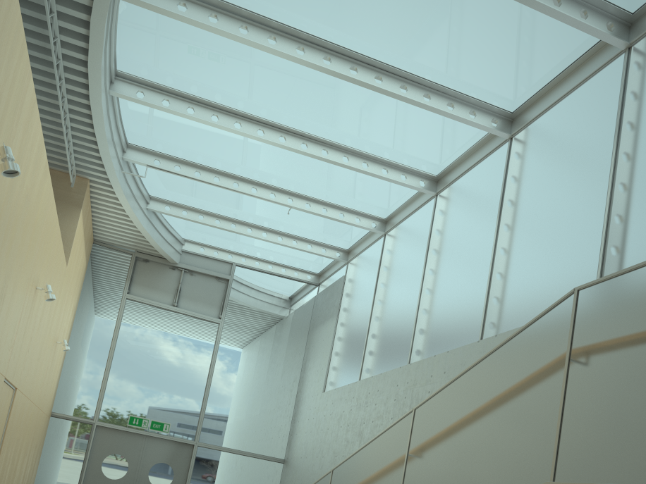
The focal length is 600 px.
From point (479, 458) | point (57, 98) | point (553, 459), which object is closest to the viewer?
point (553, 459)

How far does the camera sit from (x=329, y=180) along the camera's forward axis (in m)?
9.82

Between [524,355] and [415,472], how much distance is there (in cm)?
124

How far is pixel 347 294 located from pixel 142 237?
4.03 m

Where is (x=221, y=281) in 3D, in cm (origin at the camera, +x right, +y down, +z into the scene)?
(-217, 82, 1310)

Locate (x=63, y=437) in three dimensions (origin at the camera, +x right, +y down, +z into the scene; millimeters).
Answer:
(-4954, 3598, 10889)

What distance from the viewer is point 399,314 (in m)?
9.09

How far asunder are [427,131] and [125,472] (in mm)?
8209

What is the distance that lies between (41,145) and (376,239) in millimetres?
6284

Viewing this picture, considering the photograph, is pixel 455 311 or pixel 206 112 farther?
pixel 206 112

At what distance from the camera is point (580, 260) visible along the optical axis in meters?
5.67

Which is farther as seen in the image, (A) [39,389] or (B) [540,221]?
(A) [39,389]

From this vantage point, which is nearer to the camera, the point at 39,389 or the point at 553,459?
the point at 553,459

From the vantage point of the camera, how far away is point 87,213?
10478 mm

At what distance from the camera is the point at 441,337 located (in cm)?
762

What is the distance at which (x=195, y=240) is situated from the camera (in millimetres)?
13016

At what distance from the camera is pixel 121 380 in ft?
38.2

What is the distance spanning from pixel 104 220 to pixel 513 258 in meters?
7.54

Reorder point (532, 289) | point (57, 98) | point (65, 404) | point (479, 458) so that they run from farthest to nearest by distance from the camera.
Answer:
1. point (65, 404)
2. point (57, 98)
3. point (532, 289)
4. point (479, 458)

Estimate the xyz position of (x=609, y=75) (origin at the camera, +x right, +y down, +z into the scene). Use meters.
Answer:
(2.71, -1.50, 6.37)

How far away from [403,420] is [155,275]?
923cm

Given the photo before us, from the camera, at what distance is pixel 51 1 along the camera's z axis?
6333mm

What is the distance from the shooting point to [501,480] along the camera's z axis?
306cm
